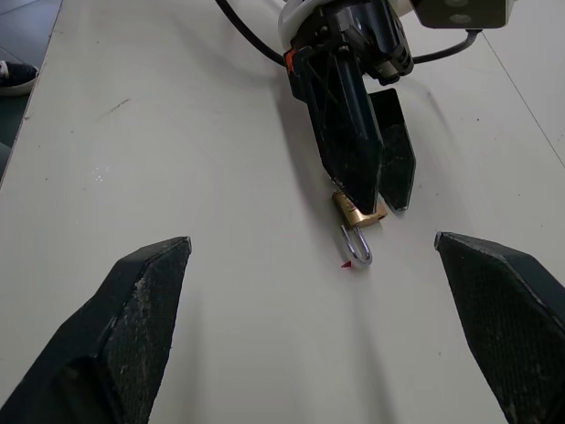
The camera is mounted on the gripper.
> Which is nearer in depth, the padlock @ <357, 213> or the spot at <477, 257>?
The spot at <477, 257>.
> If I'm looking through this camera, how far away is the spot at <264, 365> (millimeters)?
154 mm.
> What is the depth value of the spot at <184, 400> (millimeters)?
139 mm.
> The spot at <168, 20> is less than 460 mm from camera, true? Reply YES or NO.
YES.
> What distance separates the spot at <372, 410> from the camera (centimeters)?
15.9 cm.
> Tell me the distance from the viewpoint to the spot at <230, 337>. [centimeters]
15.5 cm.
